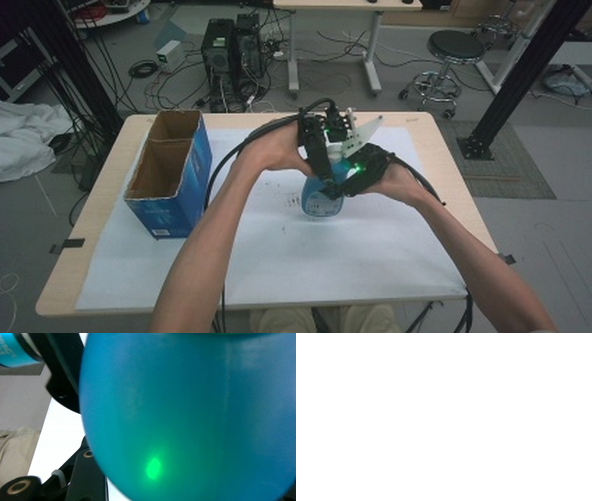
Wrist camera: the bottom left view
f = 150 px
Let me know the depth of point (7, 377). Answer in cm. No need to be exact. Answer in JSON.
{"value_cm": 129}

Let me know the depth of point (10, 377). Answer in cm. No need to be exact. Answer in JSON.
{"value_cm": 130}

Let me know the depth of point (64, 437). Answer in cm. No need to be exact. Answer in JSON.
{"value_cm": 25}

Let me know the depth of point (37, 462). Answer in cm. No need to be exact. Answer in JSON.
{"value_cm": 23}

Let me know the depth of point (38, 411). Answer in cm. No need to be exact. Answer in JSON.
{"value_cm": 109}

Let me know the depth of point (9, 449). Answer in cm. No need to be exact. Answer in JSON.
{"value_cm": 35}

